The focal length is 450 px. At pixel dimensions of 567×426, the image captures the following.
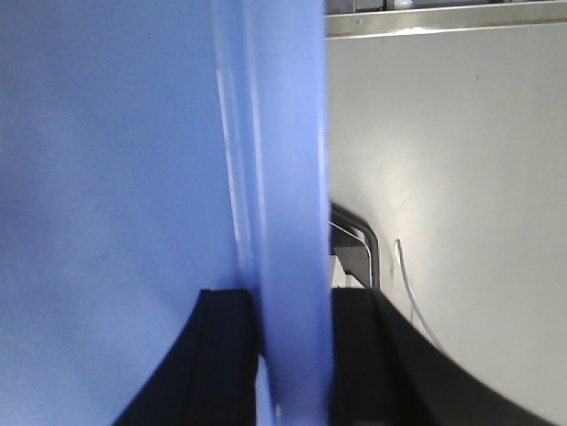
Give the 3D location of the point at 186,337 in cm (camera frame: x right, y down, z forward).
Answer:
(-2.0, 2.5, 9.5)

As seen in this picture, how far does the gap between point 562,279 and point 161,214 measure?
114.2 centimetres

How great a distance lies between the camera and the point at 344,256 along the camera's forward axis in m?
1.120

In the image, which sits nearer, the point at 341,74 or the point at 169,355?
the point at 169,355

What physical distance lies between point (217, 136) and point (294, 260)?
61 millimetres

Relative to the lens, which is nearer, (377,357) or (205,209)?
(377,357)

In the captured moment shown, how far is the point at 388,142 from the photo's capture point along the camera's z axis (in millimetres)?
966

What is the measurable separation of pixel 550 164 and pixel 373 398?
1094 mm

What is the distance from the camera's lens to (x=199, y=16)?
132mm

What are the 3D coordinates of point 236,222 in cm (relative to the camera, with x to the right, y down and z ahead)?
(-1.5, 0.3, 14.5)

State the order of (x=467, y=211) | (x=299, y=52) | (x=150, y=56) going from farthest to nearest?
(x=467, y=211) → (x=150, y=56) → (x=299, y=52)

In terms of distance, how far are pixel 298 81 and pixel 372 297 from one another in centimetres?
5.2

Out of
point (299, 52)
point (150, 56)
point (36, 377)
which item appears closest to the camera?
point (299, 52)

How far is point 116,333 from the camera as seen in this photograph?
17.6 cm

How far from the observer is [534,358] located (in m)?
1.136

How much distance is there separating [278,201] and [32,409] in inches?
6.21

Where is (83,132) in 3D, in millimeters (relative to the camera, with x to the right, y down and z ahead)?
(-66, -27, 150)

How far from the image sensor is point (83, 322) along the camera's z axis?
6.92 inches

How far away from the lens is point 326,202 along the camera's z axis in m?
0.094

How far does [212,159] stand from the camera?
0.474 feet

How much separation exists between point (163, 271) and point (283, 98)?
0.099 m

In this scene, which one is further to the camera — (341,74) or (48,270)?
(341,74)

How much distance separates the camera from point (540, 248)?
1.020m
